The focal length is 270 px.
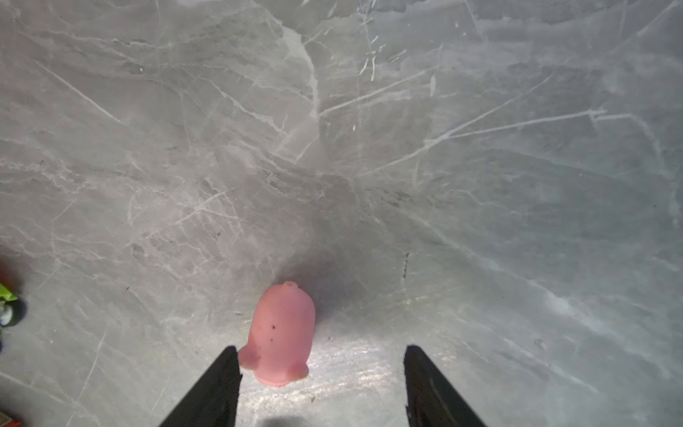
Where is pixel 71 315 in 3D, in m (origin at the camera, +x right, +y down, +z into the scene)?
(-0.152, 0.053, 0.141)

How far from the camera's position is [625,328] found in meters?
0.154

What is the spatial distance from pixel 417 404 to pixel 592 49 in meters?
0.197

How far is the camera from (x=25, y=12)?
0.480ft

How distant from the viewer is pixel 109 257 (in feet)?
0.470

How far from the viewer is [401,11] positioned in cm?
15.6

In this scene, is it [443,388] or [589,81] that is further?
[589,81]

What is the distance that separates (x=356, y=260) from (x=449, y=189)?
0.063 meters

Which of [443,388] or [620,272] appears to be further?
[620,272]

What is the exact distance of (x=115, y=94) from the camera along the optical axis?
0.482 feet

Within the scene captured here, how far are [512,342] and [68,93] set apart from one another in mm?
283

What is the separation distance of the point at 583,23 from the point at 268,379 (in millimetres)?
242

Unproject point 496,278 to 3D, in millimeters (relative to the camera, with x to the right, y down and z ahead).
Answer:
(83, 32, 152)

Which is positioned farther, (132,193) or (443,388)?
(132,193)

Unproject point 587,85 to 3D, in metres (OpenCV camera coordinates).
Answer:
(0.136, -0.066, 0.158)

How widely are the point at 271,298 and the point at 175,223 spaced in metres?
0.071

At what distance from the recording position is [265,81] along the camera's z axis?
0.496 ft

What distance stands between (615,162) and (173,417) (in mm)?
223

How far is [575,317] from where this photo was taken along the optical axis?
0.153 metres

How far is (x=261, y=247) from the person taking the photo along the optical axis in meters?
0.147

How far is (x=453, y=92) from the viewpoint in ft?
0.509
